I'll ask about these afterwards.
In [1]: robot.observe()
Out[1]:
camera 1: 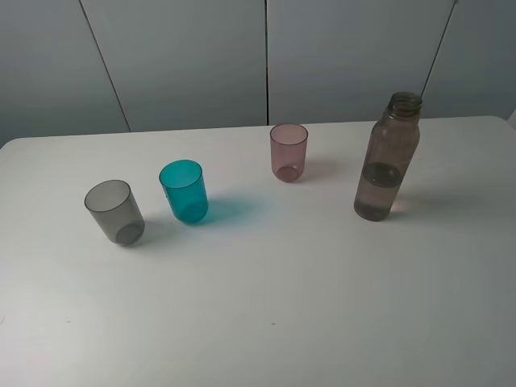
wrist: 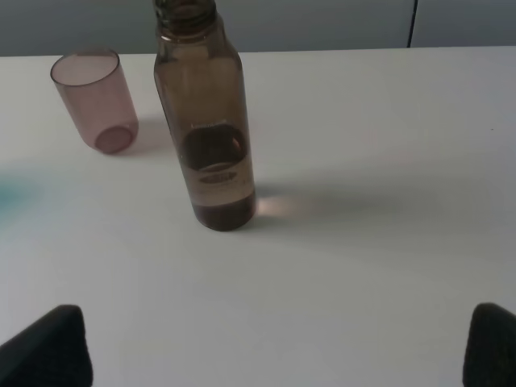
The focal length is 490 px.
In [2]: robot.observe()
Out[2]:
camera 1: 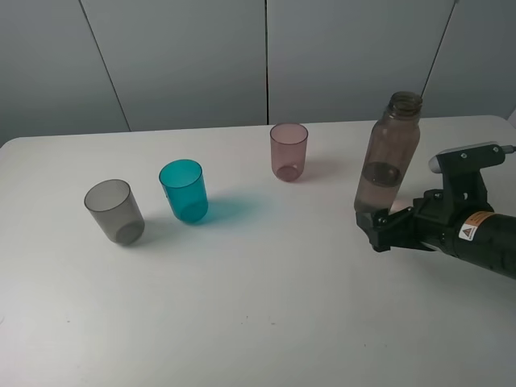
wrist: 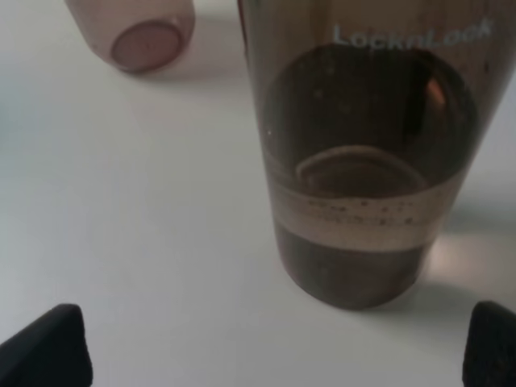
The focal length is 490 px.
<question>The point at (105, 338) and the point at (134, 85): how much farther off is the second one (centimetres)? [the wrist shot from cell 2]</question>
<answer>8.8 cm</answer>
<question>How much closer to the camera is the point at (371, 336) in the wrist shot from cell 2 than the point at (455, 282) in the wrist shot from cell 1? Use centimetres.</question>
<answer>22.4 cm</answer>
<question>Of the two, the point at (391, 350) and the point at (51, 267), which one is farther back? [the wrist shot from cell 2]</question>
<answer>the point at (51, 267)</answer>
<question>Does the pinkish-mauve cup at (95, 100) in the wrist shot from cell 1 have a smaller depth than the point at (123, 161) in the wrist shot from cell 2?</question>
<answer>nope</answer>
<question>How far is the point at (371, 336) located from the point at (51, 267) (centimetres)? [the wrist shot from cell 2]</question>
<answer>16.0 cm</answer>
